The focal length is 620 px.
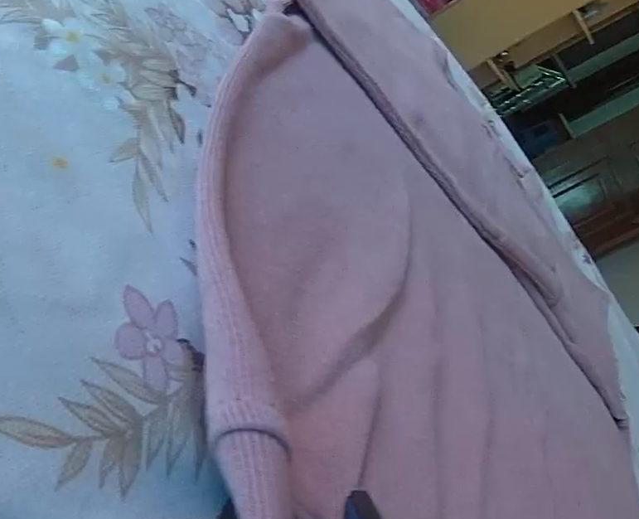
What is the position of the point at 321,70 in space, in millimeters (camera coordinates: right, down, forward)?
(2, -100, 315)

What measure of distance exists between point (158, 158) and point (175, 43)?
6.2 cm

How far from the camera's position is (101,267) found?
0.139 metres

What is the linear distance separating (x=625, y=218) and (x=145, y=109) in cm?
343.5

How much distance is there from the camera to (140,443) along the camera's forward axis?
12.5cm

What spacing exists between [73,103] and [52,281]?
0.057 meters

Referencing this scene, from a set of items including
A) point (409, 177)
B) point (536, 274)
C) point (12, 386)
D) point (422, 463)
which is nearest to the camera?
point (12, 386)

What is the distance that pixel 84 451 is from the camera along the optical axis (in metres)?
0.112

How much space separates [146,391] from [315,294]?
0.087m

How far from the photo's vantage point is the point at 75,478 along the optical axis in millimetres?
107

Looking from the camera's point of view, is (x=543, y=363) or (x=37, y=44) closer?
(x=37, y=44)

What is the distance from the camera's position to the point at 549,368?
0.394 metres

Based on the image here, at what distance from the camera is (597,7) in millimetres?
2696

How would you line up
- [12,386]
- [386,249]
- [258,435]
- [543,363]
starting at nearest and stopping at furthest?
[12,386], [258,435], [386,249], [543,363]

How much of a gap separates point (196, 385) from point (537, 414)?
25.4 centimetres

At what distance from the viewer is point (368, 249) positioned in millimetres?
257

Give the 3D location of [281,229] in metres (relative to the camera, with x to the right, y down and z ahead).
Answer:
(-0.013, -0.011, 0.214)

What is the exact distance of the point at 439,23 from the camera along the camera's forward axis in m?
2.588

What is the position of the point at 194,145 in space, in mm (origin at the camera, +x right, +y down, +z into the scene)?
(-39, -37, 193)

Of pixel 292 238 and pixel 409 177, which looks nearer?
pixel 292 238

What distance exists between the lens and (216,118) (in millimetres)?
206

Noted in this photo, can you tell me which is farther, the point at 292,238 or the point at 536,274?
the point at 536,274

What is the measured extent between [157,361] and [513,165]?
52.5 centimetres
